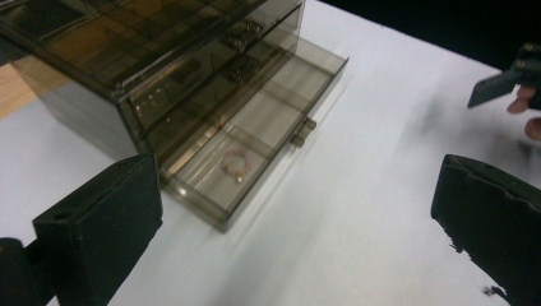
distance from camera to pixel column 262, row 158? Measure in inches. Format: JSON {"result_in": 10.1}
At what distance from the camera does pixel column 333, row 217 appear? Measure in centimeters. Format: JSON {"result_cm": 23.3}
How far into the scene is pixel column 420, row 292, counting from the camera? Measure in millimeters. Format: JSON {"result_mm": 207}
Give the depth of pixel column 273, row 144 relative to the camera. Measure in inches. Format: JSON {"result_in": 10.5}
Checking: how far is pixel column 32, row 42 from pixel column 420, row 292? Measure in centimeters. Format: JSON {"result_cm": 31.1}
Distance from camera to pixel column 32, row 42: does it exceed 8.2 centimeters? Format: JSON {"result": true}
